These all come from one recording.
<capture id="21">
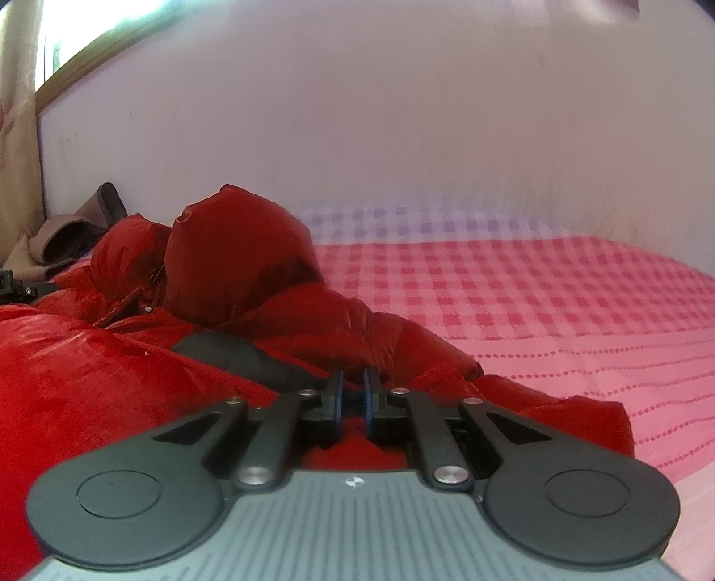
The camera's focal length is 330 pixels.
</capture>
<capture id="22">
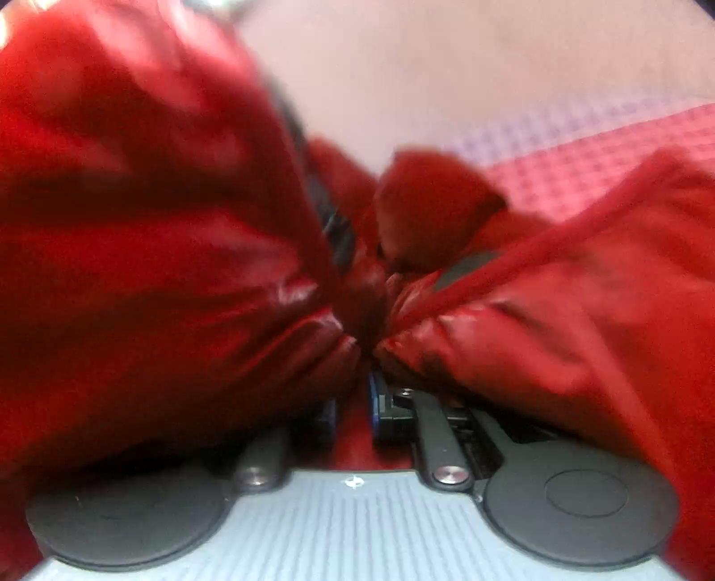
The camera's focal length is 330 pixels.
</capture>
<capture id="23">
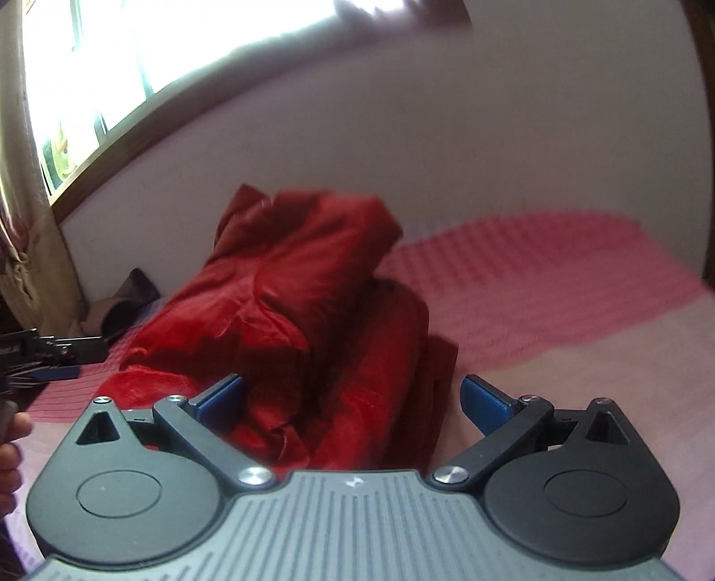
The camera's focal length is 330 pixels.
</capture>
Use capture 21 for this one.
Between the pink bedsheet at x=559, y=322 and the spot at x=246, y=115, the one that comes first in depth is the pink bedsheet at x=559, y=322.
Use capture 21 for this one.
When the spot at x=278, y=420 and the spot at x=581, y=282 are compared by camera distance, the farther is the spot at x=581, y=282.
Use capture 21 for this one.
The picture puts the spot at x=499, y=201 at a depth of 38.8 centimeters.
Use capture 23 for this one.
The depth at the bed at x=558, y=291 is 32.3 centimeters.
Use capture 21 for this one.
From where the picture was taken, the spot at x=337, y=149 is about 38.8 centimeters away.
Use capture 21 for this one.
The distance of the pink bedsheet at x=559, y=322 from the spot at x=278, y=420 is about 25.8 centimeters.
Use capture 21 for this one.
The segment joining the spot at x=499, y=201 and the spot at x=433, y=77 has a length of 17.8 centimeters.
